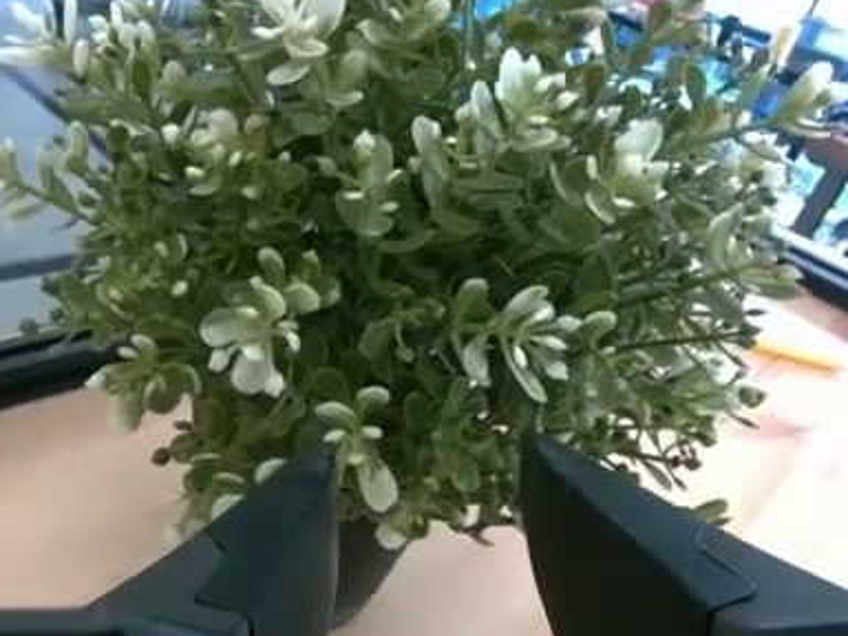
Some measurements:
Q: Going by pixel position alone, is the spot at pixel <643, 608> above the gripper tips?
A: No.
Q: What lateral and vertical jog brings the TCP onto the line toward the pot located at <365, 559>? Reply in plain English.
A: Go 0.009 m to the left and 0.085 m down.
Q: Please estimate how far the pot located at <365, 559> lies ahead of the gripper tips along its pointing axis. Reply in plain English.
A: It's 0.092 m.
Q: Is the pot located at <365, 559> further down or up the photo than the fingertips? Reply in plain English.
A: The pot located at <365, 559> is further down in the photo.
